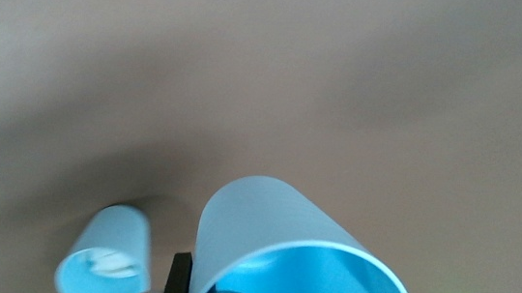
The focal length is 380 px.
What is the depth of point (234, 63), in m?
0.345
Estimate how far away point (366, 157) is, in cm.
38.5
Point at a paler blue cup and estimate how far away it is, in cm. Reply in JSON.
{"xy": [268, 247], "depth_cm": 11.4}
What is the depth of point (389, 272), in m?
0.121
